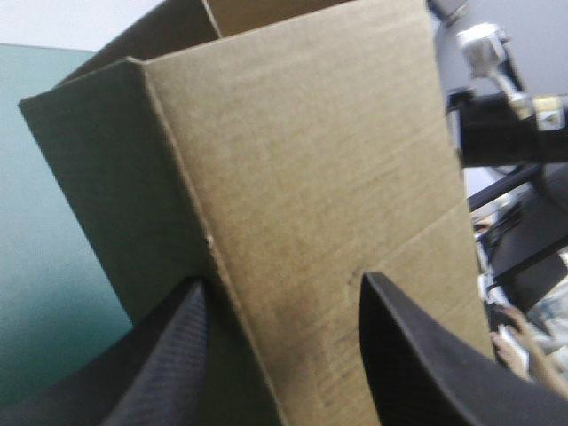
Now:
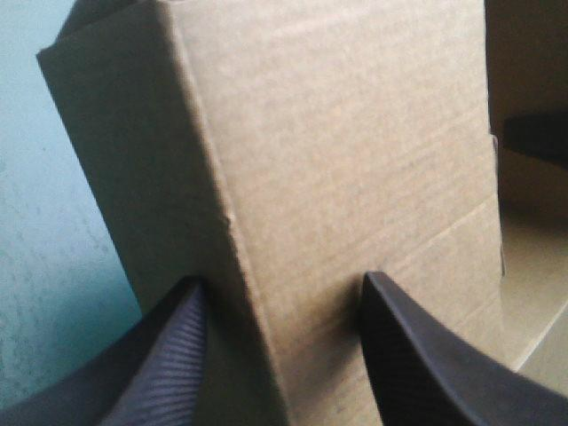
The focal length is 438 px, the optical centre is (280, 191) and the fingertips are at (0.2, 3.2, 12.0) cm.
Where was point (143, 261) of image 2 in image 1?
[133, 283]
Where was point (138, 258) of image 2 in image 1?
[128, 281]
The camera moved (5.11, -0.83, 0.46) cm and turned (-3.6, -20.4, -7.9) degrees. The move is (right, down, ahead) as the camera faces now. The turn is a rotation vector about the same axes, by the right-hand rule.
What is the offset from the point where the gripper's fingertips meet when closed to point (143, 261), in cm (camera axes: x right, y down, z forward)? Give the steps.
In image 1: (133, 283)
Lens distortion: small
Corrected for the turn = (133, 283) rotated by (3.6, 20.4, 7.9) degrees = (286, 241)
Shift in x = 286 - 143 = 143 px
Pixels from centre = 286 - 280 = 6 px
Depth = (focal length · move right - pixels from centre · move ahead) / shift = (438 · 5.11 - 6 · 0.46) / 143 = (2238.18 - 2.76) / 143 = 2235.42 / 143 = 15.6 cm
Right of the camera = (x - centre x) · depth / focal length = (143 - 280) · 15.6 / 438 = -4.9 cm
Down from the camera = (y - centre y) · depth / focal length = (261 - 191) · 15.6 / 438 = 2.5 cm
Offset = (right, down, depth) - fingertips = (-4.9, 2.5, 15.6) - (0.2, 3.2, 12.0) = (-5.1, -0.7, 3.6) cm
Is that point where the fingertips would close? no
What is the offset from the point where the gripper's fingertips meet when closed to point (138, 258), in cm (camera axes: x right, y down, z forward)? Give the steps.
In image 1: (128, 281)
Lens distortion: small
Corrected for the turn = (128, 281) rotated by (3.6, 20.4, 7.9) degrees = (282, 238)
Shift in x = 282 - 138 = 144 px
Pixels from centre = 282 - 280 = 2 px
Depth = (focal length · move right - pixels from centre · move ahead) / shift = (438 · 5.11 - 2 · 0.46) / 144 = (2238.18 - 0.92) / 144 = 2237.26 / 144 = 15.5 cm
Right of the camera = (x - centre x) · depth / focal length = (138 - 280) · 15.5 / 438 = -5.0 cm
Down from the camera = (y - centre y) · depth / focal length = (258 - 191) · 15.5 / 438 = 2.4 cm
Offset = (right, down, depth) - fingertips = (-5.0, 2.4, 15.5) - (0.2, 3.2, 12.0) = (-5.2, -0.8, 3.5) cm
Is that point where the fingertips would close? no
